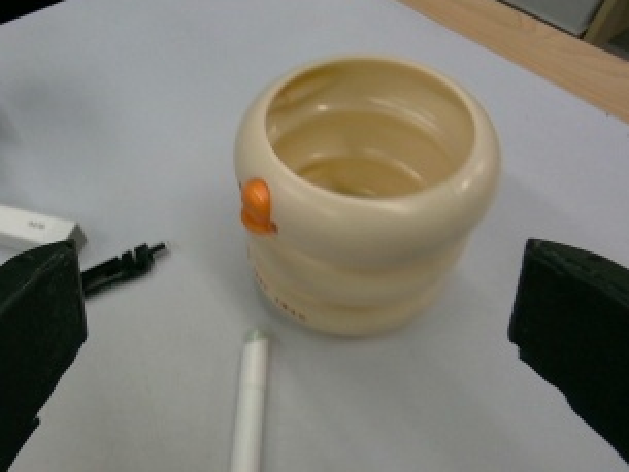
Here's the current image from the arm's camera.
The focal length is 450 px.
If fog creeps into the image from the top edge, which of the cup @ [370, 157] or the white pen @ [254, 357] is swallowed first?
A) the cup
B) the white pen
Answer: A
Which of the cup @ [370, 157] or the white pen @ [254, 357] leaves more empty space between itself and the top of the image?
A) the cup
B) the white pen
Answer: B
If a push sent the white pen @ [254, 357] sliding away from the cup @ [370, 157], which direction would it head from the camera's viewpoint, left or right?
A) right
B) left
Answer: B
